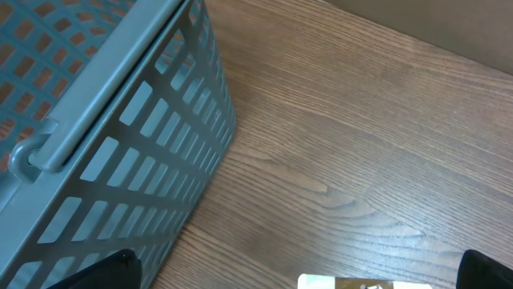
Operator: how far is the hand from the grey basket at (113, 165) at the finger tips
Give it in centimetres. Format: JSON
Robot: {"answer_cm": 12.7}
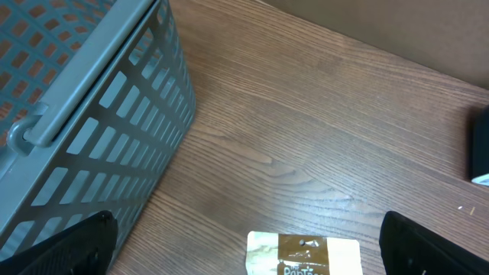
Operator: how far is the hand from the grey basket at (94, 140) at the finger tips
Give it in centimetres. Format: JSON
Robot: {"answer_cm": 12.7}
